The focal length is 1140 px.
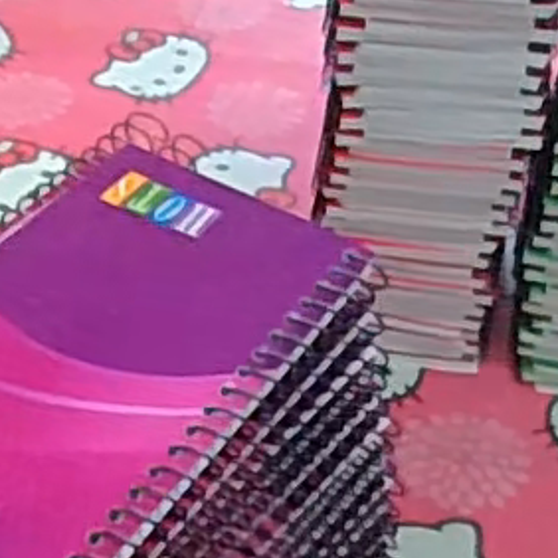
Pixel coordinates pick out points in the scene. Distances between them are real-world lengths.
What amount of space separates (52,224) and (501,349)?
0.373 m

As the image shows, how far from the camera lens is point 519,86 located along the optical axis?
0.494 m

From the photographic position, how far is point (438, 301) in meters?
0.594

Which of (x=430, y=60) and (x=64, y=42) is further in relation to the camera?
(x=64, y=42)

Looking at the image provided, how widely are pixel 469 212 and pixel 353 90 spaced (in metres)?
0.089

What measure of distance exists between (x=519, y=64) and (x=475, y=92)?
0.023m

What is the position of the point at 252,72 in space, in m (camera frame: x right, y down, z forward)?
(-0.018, -0.146, 0.825)

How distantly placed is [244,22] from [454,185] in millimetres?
374

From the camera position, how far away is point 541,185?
532 millimetres

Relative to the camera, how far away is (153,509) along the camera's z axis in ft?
0.802

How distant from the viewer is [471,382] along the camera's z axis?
0.624 meters

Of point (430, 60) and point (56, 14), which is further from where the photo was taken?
point (56, 14)

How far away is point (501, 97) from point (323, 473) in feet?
0.802

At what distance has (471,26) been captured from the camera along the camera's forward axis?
1.565 ft

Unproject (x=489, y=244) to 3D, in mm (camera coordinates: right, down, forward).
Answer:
(105, -17, 563)

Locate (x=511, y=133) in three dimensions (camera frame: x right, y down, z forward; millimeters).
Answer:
(105, -66, 512)

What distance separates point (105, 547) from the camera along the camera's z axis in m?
0.237

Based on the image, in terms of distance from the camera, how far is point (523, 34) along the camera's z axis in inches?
18.73

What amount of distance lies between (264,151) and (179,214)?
46.6 cm

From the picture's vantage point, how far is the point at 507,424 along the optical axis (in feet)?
1.979
